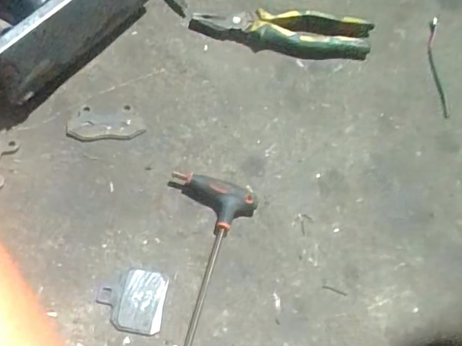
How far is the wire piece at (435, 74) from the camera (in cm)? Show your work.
Opposite edges: (433, 18), (444, 118)
Real span across the line of sight ≈ 11.3 cm
Span in pixels = sqrt((444 - 433)^2 + (118 - 18)^2) = 101 px
Focal length ≈ 470 px
Distance from the camera = focal length * real span / span in pixels = 470 * 11.3 / 101 = 52.6 cm
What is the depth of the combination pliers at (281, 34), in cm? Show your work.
Opposite edges: (191, 16), (370, 45)
Real span across the line of sight ≈ 20.2 cm
Span in pixels = sqrt((370 - 191)^2 + (45 - 16)^2) = 181 px
Distance from the camera = focal length * real span / span in pixels = 470 * 20.2 / 181 = 52.5 cm
